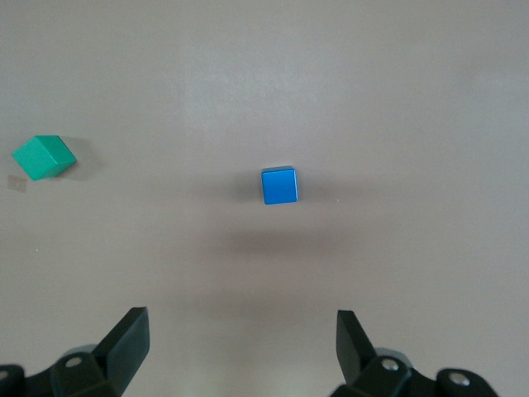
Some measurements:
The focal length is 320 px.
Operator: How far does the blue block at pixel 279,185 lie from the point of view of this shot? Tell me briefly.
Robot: Close to 475 mm.
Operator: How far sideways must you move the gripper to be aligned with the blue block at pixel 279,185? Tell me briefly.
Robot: Maybe 33 mm to the right.
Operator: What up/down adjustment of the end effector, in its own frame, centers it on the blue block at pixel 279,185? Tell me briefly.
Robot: Estimate: 44 mm up.
